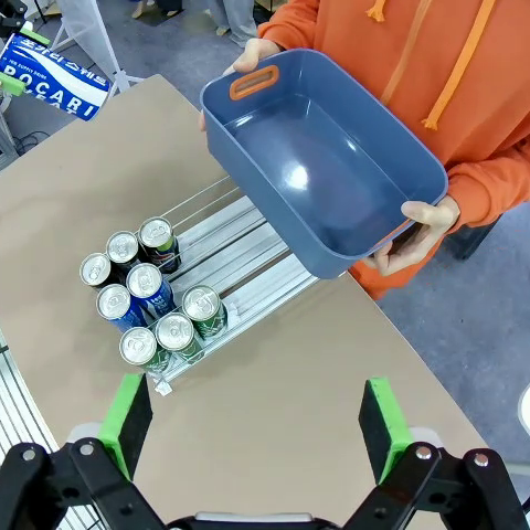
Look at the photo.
[request] In the robot's view, is the green can located at column 140, row 348 narrower than 6.9 centimeters? Reply YES or NO.
[reply] YES.
[request] The green can located at column 140, row 348 doesn't move. Which way, right or left, does the blue bin located at column 327, row 162 need to travel in the image to reach it?
[reply] Left.
[request] In the picture, would the blue bin located at column 327, row 162 be moved right or left to get to the blue can located at column 69, row 87?
[reply] Left.
[request] As seen in the frame, should the green can located at column 140, row 348 be carried up or down to reach the blue bin located at column 327, row 162?
[reply] Up.
